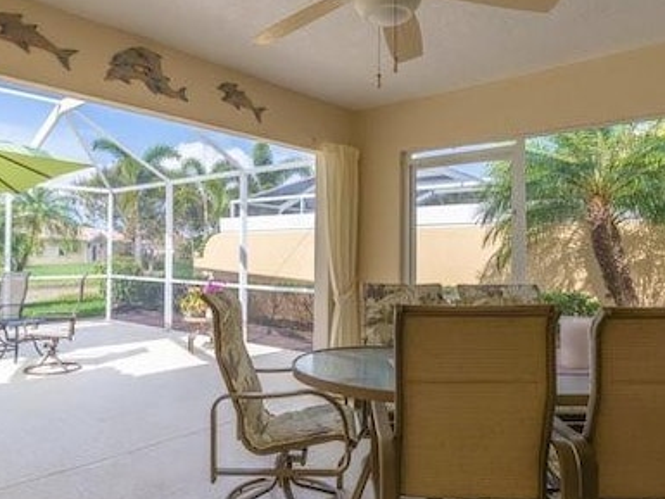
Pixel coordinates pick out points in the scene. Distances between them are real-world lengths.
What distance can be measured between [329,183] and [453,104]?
124cm

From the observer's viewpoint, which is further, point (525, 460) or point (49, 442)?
point (49, 442)

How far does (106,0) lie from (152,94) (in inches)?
26.7

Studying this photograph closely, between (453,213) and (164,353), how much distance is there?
3.72 metres

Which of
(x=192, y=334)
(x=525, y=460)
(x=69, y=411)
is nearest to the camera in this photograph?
(x=525, y=460)

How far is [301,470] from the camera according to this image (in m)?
2.35

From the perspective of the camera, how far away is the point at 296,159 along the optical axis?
6.56m

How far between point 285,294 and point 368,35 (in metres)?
3.85

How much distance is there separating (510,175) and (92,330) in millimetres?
6317

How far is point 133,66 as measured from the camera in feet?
11.6

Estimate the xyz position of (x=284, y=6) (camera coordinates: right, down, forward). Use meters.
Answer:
(-0.28, -1.36, 3.16)

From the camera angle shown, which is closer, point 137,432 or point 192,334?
point 137,432

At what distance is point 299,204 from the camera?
6.81 meters

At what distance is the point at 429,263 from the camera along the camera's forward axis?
16.6 ft

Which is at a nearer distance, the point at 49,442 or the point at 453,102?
the point at 49,442

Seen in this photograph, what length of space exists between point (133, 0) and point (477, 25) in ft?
6.61

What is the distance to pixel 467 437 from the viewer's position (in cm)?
166

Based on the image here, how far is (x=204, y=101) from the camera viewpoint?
13.2 ft

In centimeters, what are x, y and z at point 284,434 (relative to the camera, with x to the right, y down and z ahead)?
(-22, 83, 237)

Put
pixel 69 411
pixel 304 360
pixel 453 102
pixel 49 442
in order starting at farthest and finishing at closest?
pixel 453 102, pixel 69 411, pixel 49 442, pixel 304 360

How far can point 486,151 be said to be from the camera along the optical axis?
4.69 m

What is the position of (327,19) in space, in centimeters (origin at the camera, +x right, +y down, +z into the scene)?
(-4, -135, 336)

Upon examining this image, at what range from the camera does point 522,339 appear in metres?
1.62
